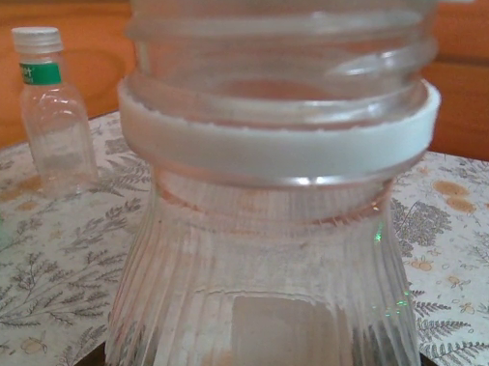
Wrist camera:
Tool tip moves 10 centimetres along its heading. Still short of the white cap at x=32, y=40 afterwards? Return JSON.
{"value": true}
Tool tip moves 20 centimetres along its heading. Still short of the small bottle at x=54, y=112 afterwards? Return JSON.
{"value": true}
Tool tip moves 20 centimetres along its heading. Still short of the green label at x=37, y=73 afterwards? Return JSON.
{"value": true}
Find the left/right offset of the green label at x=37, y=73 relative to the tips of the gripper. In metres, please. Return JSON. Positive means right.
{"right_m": -0.199}
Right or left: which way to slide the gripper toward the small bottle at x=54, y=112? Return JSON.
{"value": "left"}
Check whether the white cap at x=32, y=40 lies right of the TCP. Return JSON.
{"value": false}
